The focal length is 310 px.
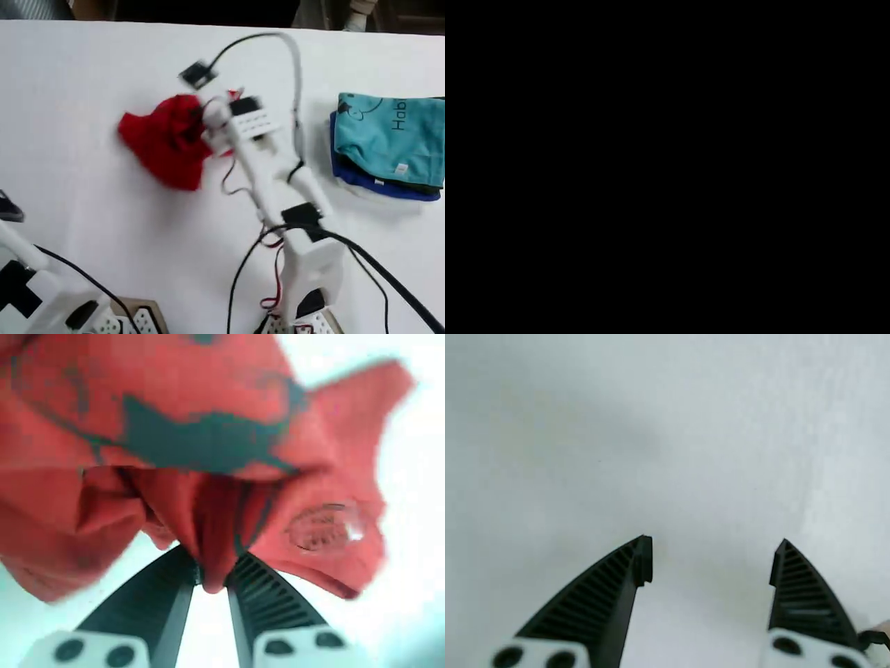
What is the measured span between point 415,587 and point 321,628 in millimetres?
135

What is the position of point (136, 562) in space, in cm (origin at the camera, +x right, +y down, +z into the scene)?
(-5.0, 3.3, 16.8)

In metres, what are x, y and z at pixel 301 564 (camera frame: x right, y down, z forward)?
(0.039, 0.034, 0.169)

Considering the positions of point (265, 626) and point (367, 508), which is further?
point (367, 508)

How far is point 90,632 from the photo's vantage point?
0.079 metres

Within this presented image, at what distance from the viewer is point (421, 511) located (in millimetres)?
175

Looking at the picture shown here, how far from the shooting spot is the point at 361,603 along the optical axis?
0.597 ft

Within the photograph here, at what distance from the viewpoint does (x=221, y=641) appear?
0.178 metres

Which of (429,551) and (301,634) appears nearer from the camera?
(301,634)

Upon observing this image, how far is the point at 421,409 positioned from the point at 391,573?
0.091 meters

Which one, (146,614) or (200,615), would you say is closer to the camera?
(146,614)

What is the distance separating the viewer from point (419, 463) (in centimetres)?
17.0

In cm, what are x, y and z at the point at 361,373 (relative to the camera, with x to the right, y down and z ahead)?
(6.5, -6.3, 15.4)

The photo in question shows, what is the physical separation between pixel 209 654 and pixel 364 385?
16.5 cm

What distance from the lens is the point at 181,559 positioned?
117 millimetres

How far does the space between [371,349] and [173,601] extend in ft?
0.500

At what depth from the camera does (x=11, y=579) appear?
0.536 feet

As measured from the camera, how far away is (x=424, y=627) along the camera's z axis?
0.616 feet

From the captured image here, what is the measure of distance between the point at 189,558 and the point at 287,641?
0.176ft

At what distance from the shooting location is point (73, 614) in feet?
0.556

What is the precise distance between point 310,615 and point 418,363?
14.7 centimetres
